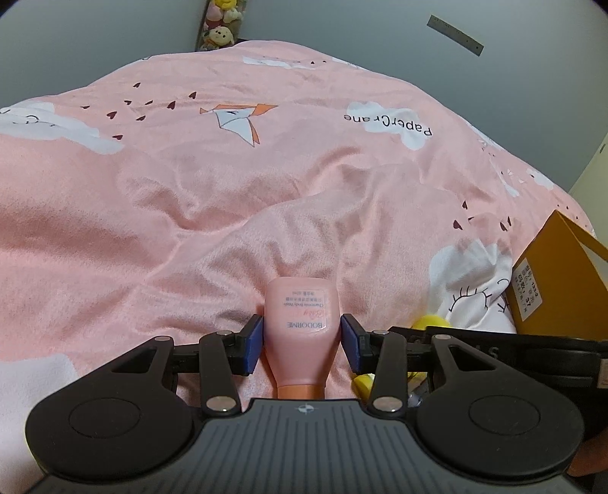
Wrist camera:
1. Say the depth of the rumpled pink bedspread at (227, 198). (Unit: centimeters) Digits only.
21.4
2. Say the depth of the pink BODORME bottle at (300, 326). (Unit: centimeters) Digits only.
13.2
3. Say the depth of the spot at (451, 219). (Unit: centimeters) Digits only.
25.7
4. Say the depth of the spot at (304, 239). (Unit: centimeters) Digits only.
20.0
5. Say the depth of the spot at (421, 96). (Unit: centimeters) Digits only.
52.7
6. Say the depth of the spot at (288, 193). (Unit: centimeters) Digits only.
24.0
